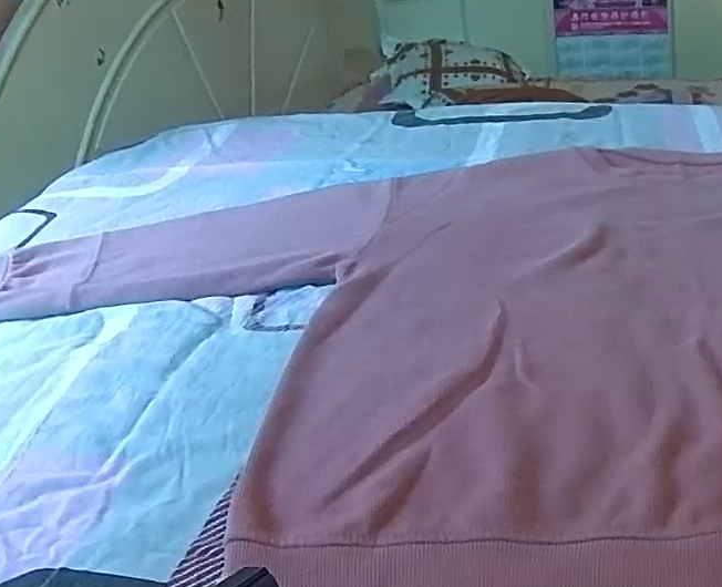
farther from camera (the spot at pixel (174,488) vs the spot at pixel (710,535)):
the spot at pixel (174,488)
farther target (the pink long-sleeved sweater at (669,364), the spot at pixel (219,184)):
the spot at pixel (219,184)
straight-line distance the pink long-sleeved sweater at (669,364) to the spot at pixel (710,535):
14 cm
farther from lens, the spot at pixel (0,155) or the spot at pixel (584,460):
the spot at pixel (0,155)
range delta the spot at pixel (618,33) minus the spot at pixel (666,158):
187 cm
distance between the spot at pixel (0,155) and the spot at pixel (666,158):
89 cm
